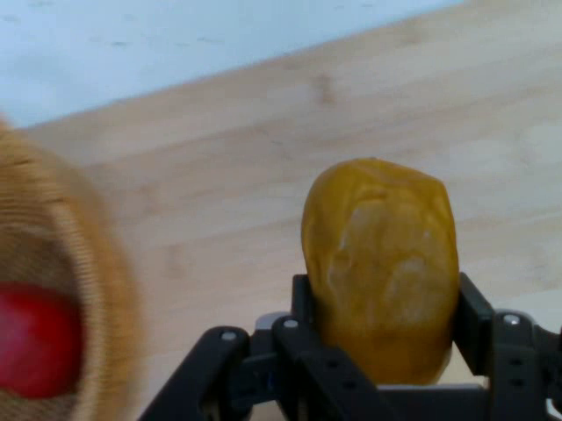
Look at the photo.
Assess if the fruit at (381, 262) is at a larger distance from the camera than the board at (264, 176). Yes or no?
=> no
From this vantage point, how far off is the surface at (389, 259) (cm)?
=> It's roughly 15.2 cm from the lens.
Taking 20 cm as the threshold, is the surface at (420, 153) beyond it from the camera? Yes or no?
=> yes
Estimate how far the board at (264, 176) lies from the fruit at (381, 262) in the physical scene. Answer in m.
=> approx 0.228 m
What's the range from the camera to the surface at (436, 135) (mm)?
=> Its depth is about 350 mm.
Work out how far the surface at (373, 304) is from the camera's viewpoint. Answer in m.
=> About 0.152 m from the camera.
